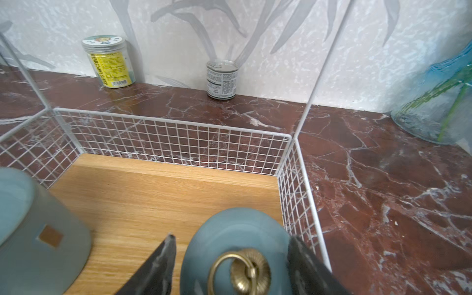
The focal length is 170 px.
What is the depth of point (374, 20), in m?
0.339
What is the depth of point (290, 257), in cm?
9.2
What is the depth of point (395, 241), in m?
0.207
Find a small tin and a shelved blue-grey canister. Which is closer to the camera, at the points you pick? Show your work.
Small tin: at (222, 70), depth ≈ 36.3 cm
Shelved blue-grey canister: at (45, 237), depth ≈ 12.2 cm
Comparison: 12.2 < 36.3
Closer to the camera: shelved blue-grey canister
